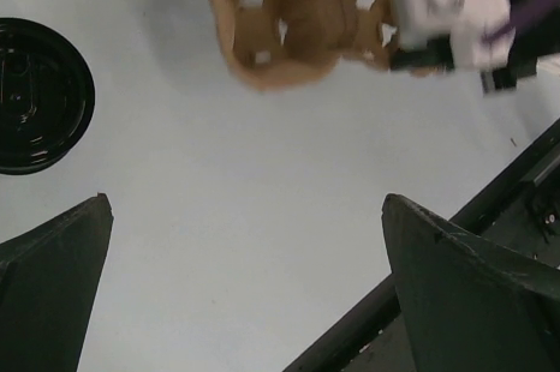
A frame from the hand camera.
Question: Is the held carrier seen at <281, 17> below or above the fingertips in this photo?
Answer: above

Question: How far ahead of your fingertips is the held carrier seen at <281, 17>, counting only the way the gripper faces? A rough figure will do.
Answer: 24 cm

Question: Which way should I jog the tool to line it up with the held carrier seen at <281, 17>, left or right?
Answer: right

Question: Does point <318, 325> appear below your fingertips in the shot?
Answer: yes

